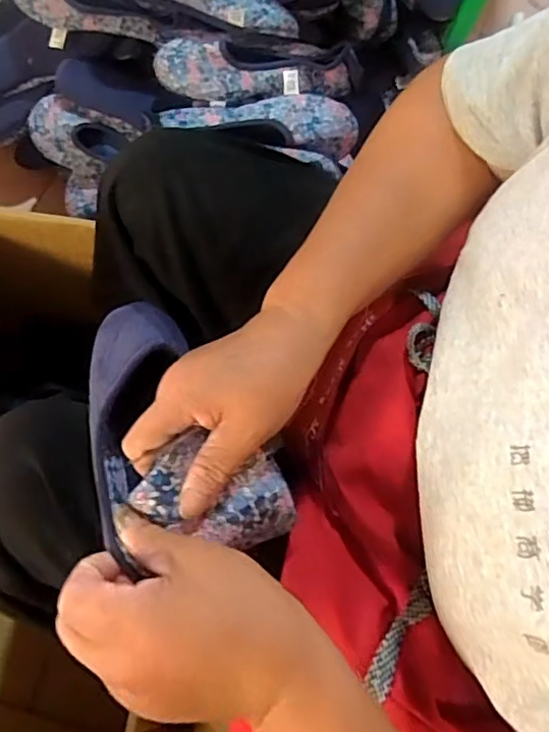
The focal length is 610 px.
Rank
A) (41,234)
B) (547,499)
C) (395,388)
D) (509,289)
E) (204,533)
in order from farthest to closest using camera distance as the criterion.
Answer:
1. (41,234)
2. (395,388)
3. (204,533)
4. (509,289)
5. (547,499)

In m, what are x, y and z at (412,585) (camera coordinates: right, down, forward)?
(0.079, 0.125, 0.391)

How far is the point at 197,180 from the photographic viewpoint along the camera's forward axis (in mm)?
485

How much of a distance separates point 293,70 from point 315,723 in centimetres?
68.9

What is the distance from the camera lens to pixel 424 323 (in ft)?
1.386

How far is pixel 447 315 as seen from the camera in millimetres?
382

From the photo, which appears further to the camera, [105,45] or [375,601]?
[105,45]

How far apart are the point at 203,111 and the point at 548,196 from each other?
1.778 feet

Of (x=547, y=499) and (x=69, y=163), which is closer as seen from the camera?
(x=547, y=499)

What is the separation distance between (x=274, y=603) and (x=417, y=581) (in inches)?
4.48

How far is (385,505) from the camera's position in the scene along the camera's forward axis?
0.401 metres

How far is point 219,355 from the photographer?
1.142 feet

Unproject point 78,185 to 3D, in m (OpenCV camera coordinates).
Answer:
(-0.287, -0.266, 0.842)

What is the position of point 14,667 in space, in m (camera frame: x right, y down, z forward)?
(-0.308, 0.346, 0.761)

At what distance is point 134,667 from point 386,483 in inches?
7.06

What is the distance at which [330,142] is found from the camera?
74.2cm

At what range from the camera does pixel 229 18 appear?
0.702m

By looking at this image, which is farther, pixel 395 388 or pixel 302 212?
pixel 302 212

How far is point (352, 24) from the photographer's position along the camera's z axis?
85.3cm

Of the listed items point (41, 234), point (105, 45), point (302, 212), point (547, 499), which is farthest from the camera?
point (105, 45)

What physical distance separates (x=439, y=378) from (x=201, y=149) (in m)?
0.280

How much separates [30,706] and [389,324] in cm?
64.2

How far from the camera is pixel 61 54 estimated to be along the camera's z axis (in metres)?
0.778
